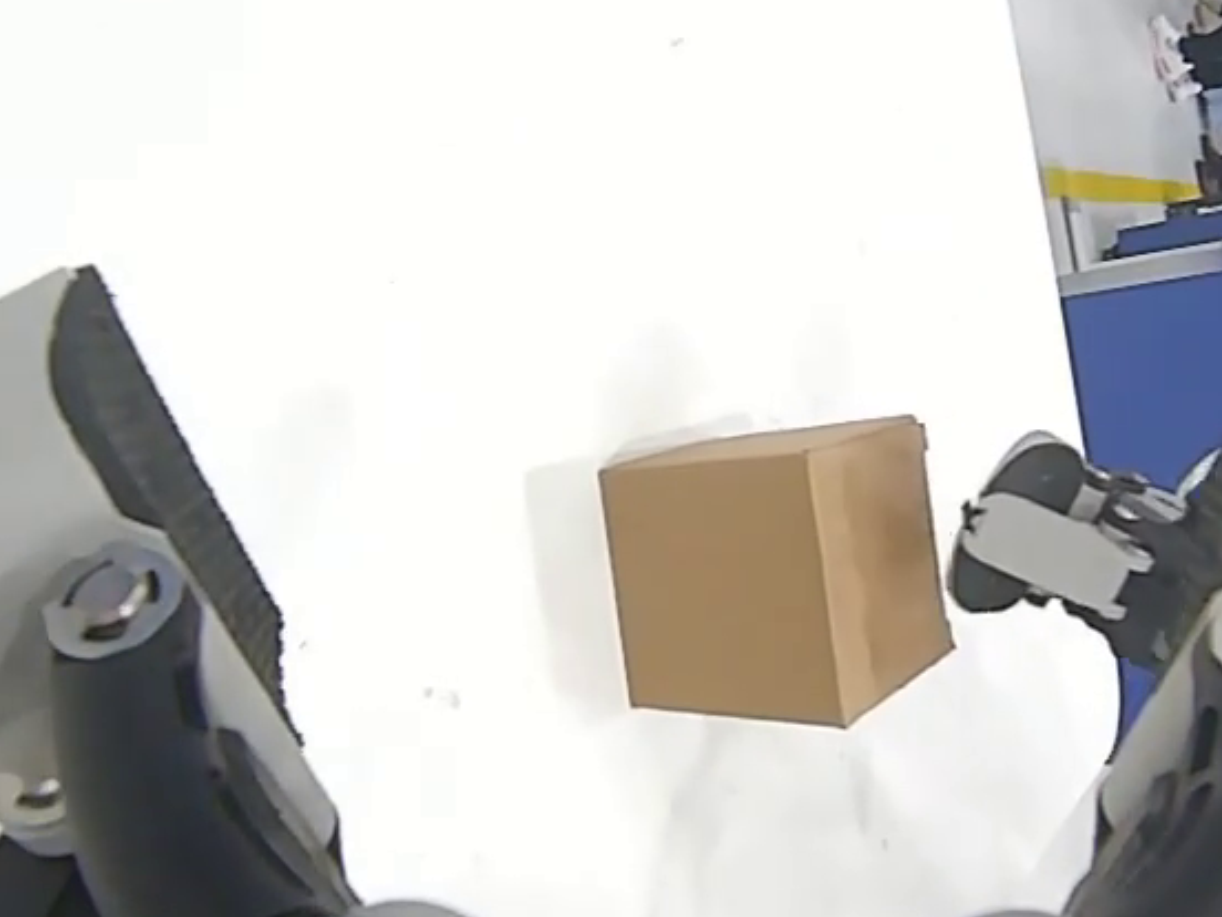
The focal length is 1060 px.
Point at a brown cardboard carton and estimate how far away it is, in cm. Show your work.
Pixel: (773, 565)
Endpoints: (617, 603), (938, 561)
Apparent size = sqrt((938 - 617)**2 + (603 - 561)**2) = 324 px
Real size ~ 10.6 cm
Distance from the camera = focal length * real size / apparent size = 1060 * 10.6 / 324 = 34.7 cm
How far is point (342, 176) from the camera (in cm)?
28.8
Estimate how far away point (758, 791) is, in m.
0.398
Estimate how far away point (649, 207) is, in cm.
39.7
